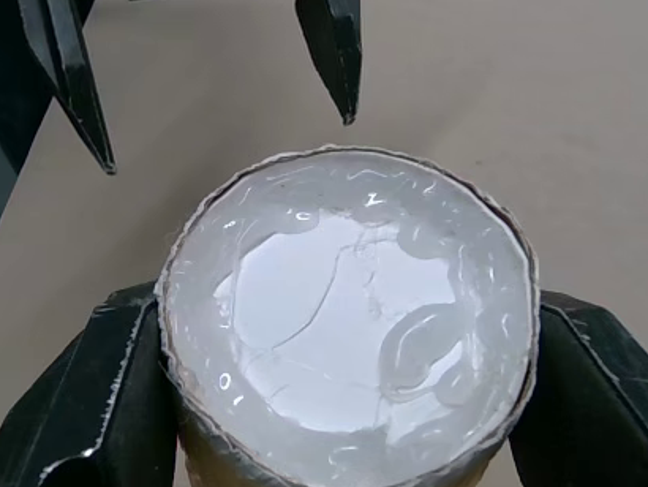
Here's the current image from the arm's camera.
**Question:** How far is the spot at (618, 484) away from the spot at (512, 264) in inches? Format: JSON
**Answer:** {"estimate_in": 1.2}

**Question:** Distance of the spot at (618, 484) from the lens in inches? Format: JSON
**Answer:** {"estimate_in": 2.6}

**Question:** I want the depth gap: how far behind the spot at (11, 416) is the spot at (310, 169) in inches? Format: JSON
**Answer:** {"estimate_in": 1.4}

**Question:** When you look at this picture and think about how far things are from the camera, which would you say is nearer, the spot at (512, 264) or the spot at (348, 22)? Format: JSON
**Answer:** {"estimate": "spot at (512, 264)"}

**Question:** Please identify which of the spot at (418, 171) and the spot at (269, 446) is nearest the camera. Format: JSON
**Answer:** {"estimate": "spot at (269, 446)"}

